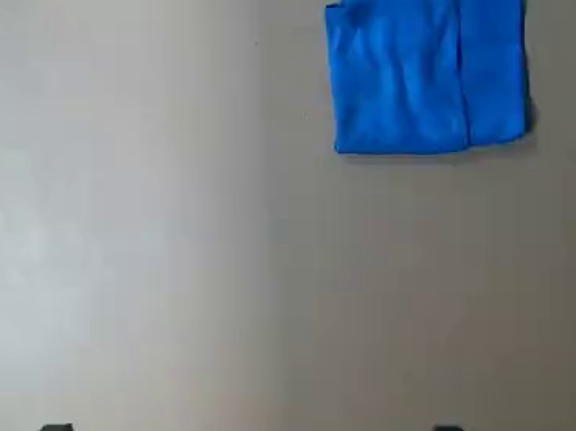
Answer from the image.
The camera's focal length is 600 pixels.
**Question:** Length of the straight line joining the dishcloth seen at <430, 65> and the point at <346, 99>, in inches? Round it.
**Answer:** approximately 3 inches

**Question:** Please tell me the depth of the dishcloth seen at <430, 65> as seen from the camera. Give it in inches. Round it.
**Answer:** approximately 21 inches

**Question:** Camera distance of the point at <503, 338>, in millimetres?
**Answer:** approximately 576 millimetres

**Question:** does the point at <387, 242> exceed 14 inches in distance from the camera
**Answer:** yes

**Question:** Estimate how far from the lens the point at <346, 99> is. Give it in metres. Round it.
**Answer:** approximately 0.55 metres

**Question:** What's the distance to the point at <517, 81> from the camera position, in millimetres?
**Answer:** approximately 527 millimetres

